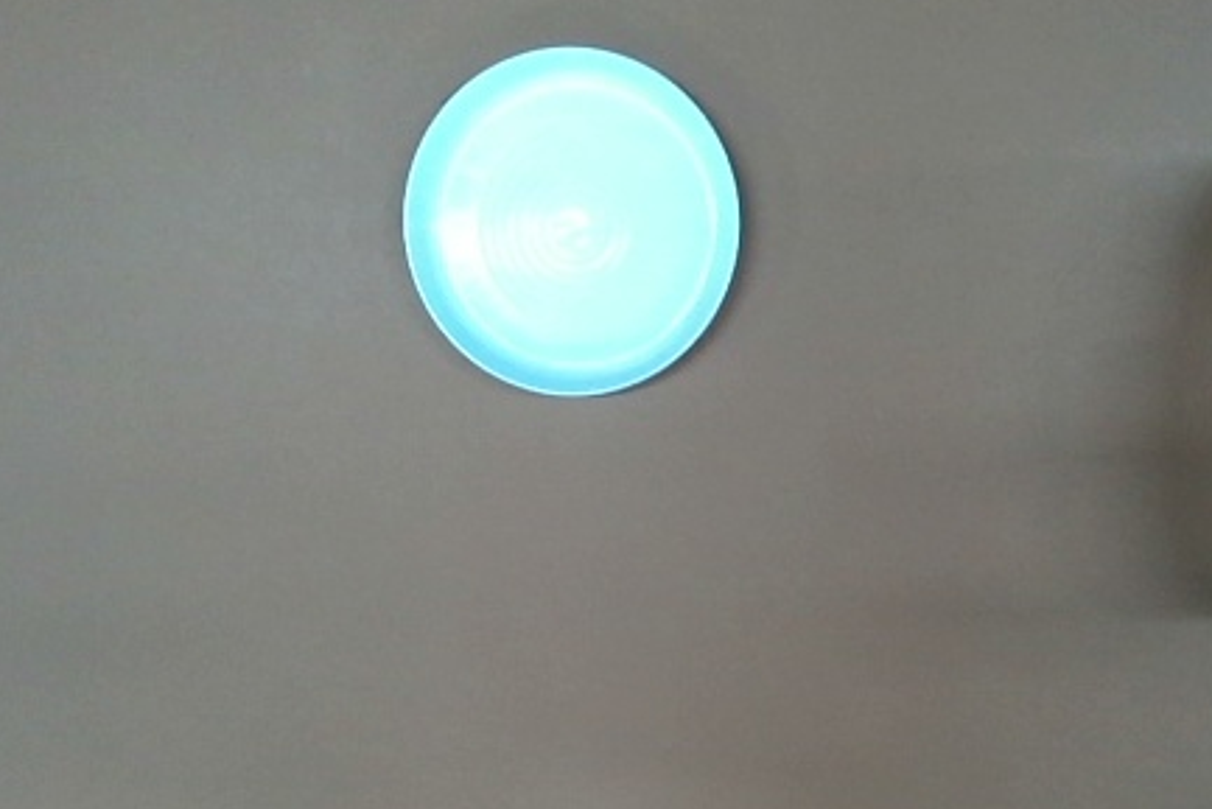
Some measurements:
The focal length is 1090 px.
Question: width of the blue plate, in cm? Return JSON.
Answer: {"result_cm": 18.4}

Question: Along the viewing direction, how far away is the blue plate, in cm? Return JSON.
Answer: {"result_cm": 59.6}

